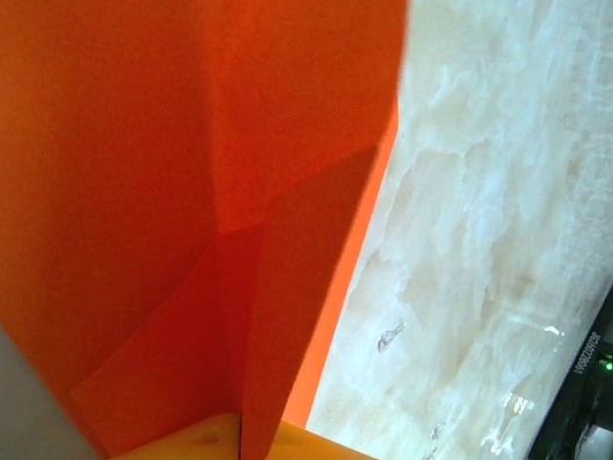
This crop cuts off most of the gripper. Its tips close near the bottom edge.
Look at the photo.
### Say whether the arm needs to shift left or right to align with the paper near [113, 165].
left

